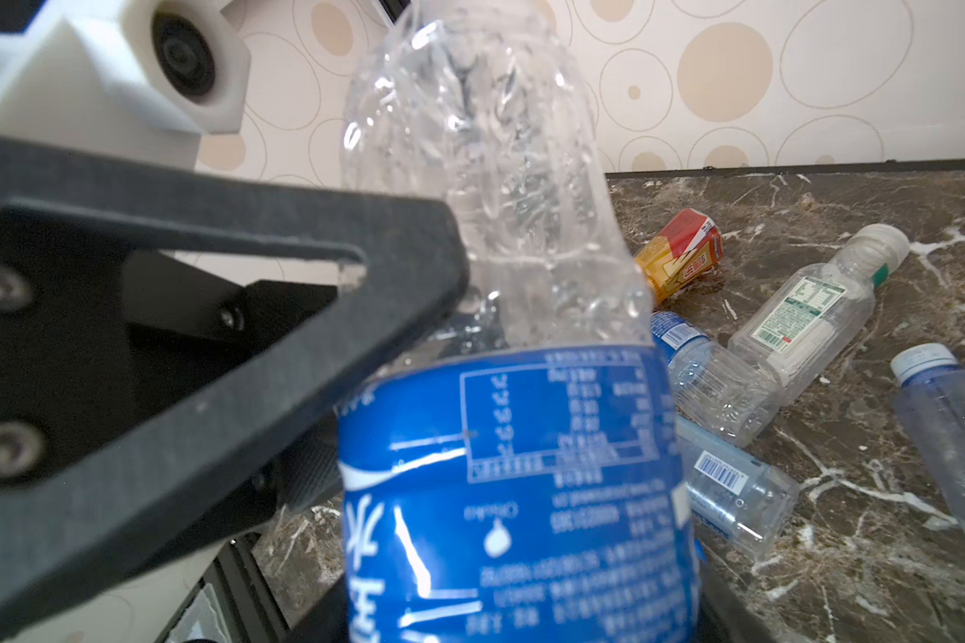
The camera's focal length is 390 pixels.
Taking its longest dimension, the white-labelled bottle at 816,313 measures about 16.3 centimetres.
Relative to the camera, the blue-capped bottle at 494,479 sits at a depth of 5.6 centimetres.
